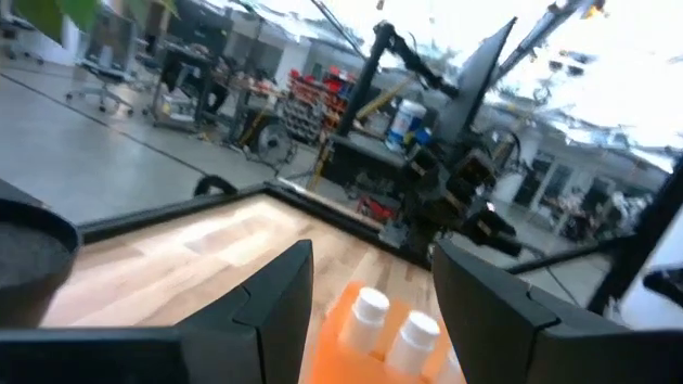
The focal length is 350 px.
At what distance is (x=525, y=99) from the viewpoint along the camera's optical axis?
393.3 centimetres

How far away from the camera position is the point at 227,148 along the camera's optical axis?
148.74 inches

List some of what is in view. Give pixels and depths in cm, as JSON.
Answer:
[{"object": "basket", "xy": [334, 344], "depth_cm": 31.7}]

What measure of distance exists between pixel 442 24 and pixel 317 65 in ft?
4.838

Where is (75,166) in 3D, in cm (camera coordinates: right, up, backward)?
(-172.7, 16.5, -225.7)

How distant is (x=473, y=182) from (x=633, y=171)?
4319 millimetres

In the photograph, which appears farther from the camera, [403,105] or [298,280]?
[403,105]

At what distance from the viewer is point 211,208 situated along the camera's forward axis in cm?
61.3

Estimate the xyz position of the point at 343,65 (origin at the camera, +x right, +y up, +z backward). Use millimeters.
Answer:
(18, 1499, -4173)

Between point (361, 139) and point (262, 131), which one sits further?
point (262, 131)

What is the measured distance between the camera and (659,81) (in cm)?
341.0

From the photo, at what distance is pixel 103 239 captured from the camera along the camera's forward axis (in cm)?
42.1

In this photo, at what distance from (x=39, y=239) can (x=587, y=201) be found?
4.647m

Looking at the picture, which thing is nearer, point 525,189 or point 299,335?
point 299,335

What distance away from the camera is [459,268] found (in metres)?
0.086

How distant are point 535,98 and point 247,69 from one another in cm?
323.7

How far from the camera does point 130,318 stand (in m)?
0.331

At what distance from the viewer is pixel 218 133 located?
3.725m
